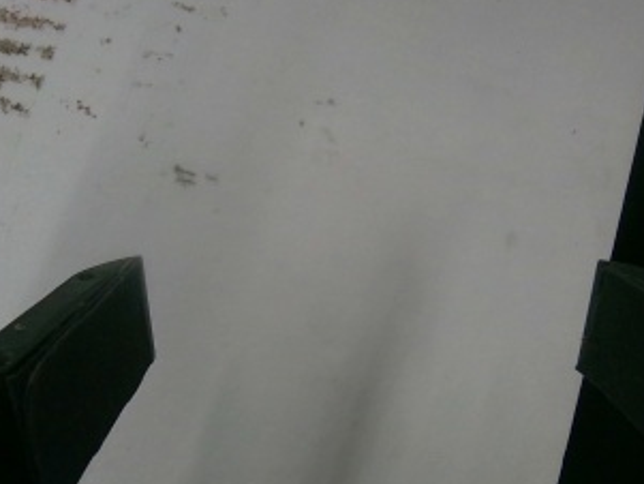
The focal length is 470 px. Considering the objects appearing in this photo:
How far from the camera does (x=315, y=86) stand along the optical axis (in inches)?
6.97

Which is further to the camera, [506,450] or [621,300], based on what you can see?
[506,450]

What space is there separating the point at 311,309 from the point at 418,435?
0.06 meters

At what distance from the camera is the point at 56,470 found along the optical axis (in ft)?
0.21

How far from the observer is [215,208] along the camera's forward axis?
16.9 centimetres

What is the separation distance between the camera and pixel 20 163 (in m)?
0.16

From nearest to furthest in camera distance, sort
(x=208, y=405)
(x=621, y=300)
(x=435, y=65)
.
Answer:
(x=621, y=300), (x=208, y=405), (x=435, y=65)

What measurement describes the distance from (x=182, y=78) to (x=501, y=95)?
12.3 centimetres

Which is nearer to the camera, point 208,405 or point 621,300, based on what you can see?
point 621,300

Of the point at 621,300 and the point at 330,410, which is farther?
the point at 330,410

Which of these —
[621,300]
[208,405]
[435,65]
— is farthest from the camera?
[435,65]

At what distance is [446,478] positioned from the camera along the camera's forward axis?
16.6 centimetres

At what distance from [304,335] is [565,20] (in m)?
0.16

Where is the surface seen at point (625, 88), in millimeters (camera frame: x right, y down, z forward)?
(123, -62, 189)

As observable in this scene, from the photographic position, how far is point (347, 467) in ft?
0.54

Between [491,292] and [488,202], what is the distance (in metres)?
0.03

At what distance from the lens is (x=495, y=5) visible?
7.37 inches

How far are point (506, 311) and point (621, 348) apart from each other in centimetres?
9.3

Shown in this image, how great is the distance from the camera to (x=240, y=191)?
0.558 feet

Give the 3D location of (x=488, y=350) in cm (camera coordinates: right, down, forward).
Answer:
(6.2, 4.0, 17.2)

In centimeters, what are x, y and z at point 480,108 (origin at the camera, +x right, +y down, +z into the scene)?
(6.2, -5.2, 18.2)

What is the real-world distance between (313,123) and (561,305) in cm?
11.7

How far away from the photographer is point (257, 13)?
7.00 inches
